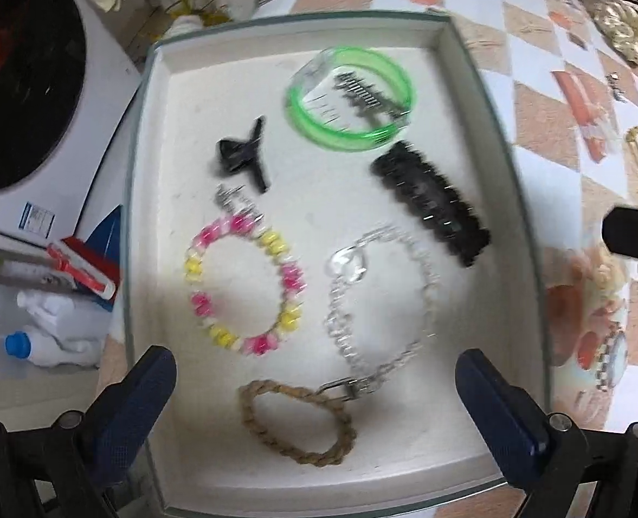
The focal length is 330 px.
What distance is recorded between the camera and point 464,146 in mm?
193

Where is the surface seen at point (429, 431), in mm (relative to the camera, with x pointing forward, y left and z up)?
(163, -62, -97)

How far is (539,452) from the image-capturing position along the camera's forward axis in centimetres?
5.5

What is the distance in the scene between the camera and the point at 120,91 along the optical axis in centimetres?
76.2

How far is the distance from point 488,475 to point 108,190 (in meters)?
1.013

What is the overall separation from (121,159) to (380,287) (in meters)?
0.942

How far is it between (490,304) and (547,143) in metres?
0.136

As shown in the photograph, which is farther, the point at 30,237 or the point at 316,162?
the point at 30,237

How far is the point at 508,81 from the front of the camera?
8.21 inches

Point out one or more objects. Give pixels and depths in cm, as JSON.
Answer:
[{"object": "grey-rimmed tray", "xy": [455, 118], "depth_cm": 19.7}]

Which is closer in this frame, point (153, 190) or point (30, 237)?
point (153, 190)

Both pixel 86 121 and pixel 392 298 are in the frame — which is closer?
pixel 392 298

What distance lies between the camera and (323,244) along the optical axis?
0.181 m

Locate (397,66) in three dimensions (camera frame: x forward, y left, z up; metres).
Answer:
(0.187, -0.051, 0.124)

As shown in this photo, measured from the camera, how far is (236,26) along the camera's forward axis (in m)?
0.178

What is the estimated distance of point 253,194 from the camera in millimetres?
187

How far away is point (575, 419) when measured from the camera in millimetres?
161

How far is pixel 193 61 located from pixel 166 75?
0.075 feet
